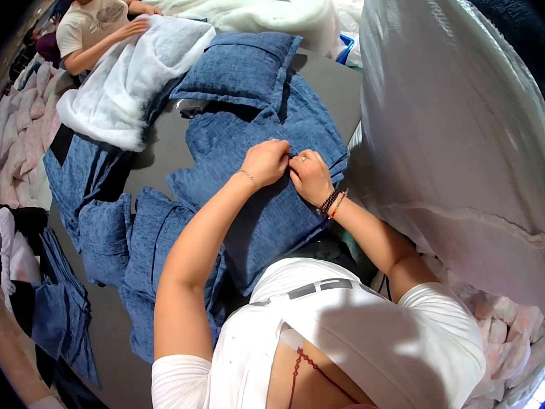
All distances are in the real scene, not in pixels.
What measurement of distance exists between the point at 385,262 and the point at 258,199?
0.911 feet

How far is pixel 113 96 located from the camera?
48.1 cm

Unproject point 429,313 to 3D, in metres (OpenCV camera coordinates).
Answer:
(0.163, 0.113, 0.151)

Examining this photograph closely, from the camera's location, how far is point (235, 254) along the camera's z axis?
447 millimetres

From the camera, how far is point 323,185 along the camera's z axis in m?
0.399

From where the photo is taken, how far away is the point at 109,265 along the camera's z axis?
1.541 feet

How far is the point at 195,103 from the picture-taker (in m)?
0.584

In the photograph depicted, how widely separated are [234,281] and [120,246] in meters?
0.361

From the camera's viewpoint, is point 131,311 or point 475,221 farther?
point 131,311

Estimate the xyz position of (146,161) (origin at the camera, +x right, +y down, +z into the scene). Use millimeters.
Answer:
(-416, -145, 594)

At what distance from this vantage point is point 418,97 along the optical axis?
198 millimetres

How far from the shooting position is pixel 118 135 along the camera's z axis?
49.9cm

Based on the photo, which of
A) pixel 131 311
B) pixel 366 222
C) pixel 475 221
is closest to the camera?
pixel 475 221

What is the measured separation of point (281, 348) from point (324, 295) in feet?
0.259

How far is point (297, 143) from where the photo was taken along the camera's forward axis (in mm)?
557

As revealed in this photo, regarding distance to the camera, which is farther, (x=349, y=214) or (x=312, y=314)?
(x=349, y=214)

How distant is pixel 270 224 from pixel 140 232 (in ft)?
1.100

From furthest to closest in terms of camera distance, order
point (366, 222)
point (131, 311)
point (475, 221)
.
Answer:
point (131, 311) → point (366, 222) → point (475, 221)

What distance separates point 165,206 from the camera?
1.610 ft

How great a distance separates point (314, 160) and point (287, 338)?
323 millimetres

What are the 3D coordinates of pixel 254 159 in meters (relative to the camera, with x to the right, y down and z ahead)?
(-0.032, -0.082, 0.374)

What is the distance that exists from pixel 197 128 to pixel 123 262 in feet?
1.509

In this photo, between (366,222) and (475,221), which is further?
(366,222)
